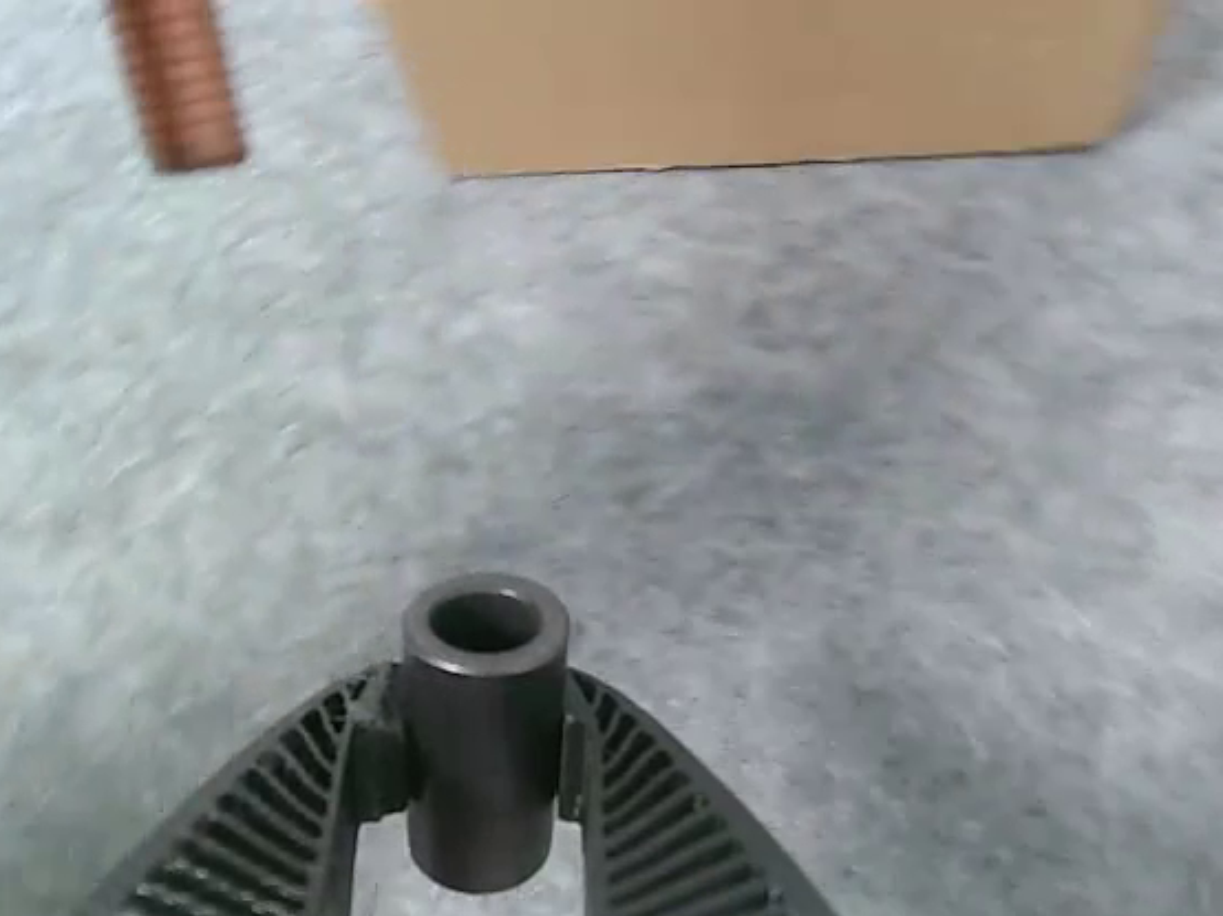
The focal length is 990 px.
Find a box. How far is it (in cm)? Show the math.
Pixel: (524, 87)
Opposite edges: (409, 87), (1135, 87)
Apparent span = 1135 − 409 = 726 px
Actual span ≈ 19.0 cm
Depth = focal length × actual span ÷ apparent span = 990 × 19.0 ÷ 726 = 25.9 cm
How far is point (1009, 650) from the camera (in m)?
0.216
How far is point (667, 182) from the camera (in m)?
0.290
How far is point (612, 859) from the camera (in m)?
0.097
